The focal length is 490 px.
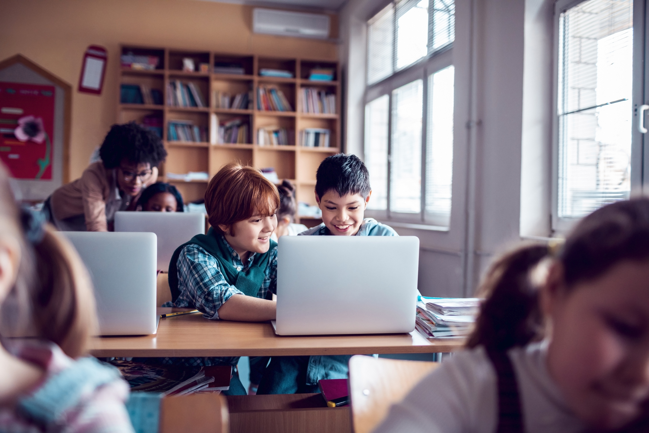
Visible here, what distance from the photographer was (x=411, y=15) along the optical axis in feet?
13.2

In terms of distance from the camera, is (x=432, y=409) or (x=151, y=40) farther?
(x=151, y=40)

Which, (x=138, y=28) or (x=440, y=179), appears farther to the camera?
(x=138, y=28)

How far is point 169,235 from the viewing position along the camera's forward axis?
6.51 ft

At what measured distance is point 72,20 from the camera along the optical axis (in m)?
4.64

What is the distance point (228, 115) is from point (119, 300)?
3996mm

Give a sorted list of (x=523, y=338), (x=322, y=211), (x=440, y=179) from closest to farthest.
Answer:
(x=523, y=338) < (x=322, y=211) < (x=440, y=179)

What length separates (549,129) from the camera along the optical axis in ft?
8.53

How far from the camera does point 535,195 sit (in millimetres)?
2586

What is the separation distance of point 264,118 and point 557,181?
3.21 m

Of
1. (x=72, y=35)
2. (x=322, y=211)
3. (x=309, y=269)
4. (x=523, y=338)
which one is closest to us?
(x=523, y=338)

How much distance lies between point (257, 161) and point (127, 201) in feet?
8.03

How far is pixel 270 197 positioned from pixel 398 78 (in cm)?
302

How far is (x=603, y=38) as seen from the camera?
2.26m

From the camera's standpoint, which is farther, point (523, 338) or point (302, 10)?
point (302, 10)

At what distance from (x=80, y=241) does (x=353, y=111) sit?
406 cm

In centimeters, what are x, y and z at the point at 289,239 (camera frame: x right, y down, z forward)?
(-8, 5, 118)

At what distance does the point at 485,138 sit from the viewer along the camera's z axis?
2846 millimetres

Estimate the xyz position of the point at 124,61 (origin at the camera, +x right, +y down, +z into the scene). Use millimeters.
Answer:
(-1857, -1433, 4559)

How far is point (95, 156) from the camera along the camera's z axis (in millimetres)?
3949

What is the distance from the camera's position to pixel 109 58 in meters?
4.70

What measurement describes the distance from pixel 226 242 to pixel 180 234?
0.49m

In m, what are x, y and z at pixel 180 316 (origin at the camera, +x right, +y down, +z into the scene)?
(-0.42, 0.30, 1.45)
